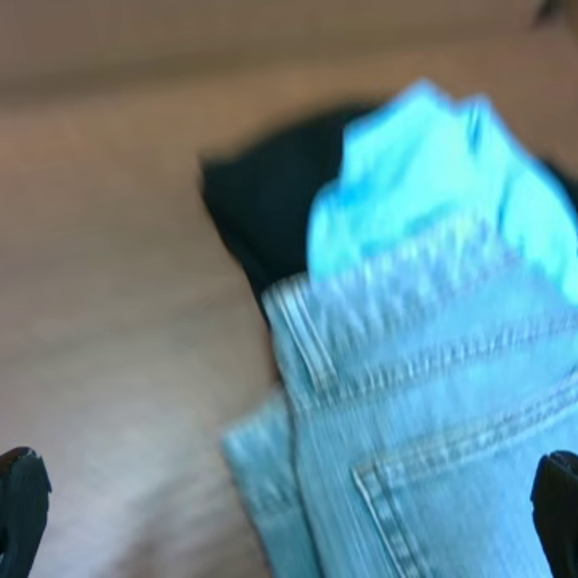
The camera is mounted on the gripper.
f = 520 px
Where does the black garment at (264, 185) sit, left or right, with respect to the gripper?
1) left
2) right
1
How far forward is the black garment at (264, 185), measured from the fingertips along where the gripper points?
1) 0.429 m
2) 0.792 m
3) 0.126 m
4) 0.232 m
4
